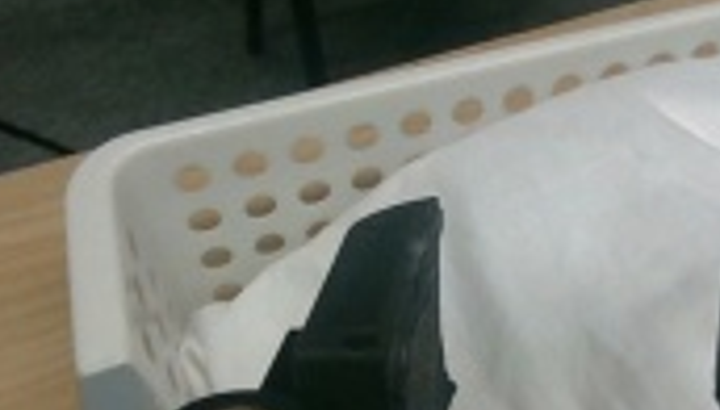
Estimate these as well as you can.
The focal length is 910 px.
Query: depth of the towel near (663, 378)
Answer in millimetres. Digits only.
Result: 186
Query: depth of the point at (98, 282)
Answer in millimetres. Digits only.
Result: 211
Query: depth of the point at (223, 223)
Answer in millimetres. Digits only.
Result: 259
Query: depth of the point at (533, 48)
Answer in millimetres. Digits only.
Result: 256
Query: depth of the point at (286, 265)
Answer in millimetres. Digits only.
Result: 254
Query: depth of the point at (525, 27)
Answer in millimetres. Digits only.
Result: 1373
